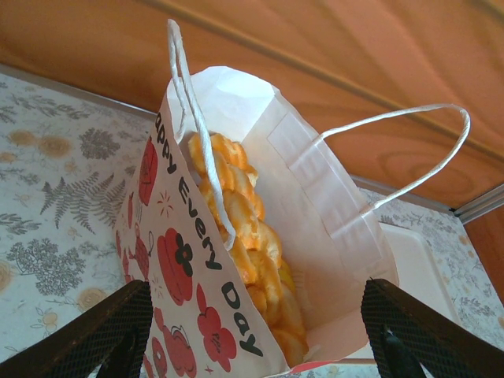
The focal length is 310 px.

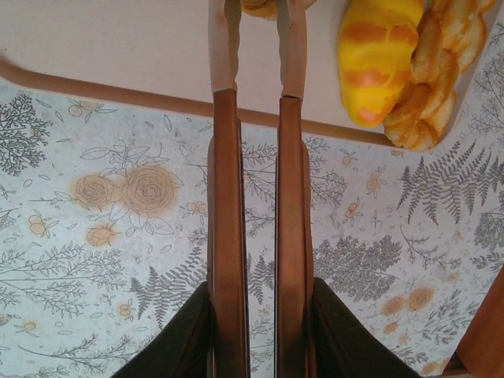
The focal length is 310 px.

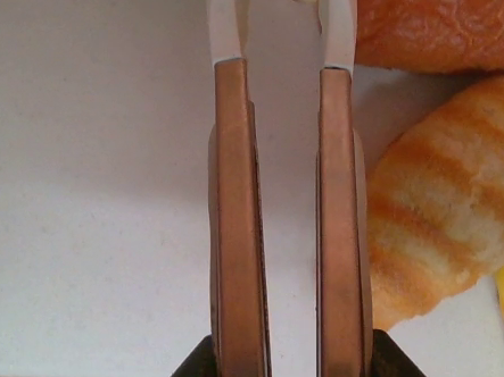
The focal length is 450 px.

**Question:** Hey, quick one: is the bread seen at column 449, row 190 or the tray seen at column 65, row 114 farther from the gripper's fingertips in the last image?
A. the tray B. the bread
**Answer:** A.

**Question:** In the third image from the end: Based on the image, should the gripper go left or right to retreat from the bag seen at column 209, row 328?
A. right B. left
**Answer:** A.

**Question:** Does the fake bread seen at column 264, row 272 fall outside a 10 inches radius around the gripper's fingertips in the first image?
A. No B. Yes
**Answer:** A.

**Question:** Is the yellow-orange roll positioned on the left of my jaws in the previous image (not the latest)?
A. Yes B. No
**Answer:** B.

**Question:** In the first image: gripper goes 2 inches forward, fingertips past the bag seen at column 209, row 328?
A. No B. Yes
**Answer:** A.

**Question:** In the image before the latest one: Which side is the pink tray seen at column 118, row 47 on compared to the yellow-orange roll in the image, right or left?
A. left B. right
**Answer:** A.

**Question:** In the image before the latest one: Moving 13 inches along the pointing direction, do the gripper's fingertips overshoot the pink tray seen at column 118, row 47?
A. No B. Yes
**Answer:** B.

